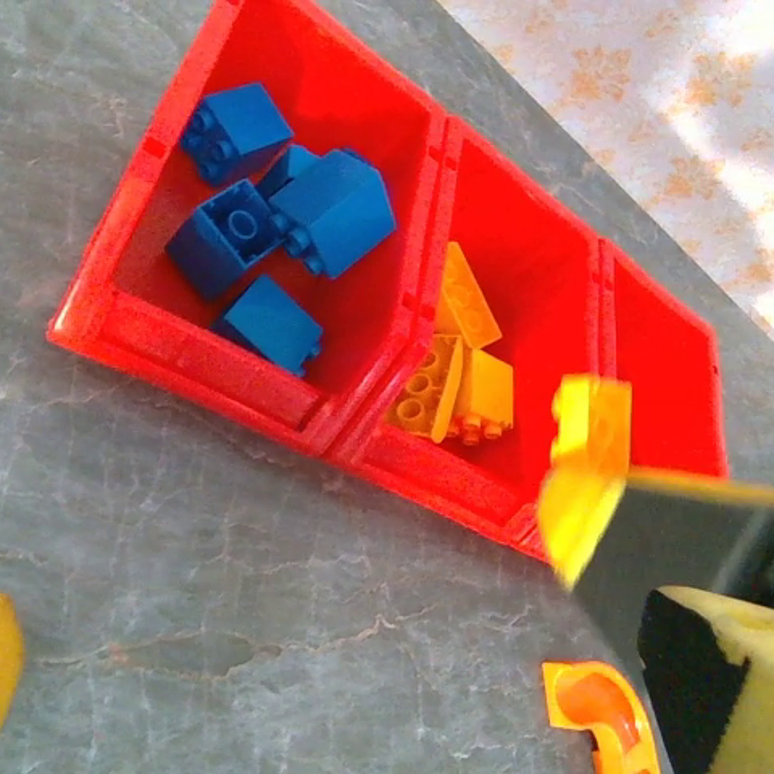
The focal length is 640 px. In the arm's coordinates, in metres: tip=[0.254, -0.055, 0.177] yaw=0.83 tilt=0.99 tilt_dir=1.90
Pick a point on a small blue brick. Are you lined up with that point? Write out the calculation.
Small blue brick: at (234, 133)
Where the gripper would land if lowered vertically: (53, 629)
Gap right in the picture ~ 0.041 m
Gap up in the picture ~ 0.215 m
Picture right, in the arm's axes = (cos(yaw), sin(yaw)) = (cos(0.83), sin(0.83)) = (0.675, 0.738)
Picture up, in the arm's axes = (-sin(yaw), cos(yaw)) = (-0.738, 0.675)
Move = gap right * picture right + gap up * picture up = 0.041 * (0.675, 0.738) + 0.215 * (-0.738, 0.675) = (-0.131, 0.175) m
New position = tip + move = (0.254, -0.055) + (-0.131, 0.175) = (0.123, 0.120) m
Length of the move = sqrt((-0.131)**2 + 0.175**2) = 0.219 m
Lined up (within 0.02 m)? 0.219 >= 0.02, so no
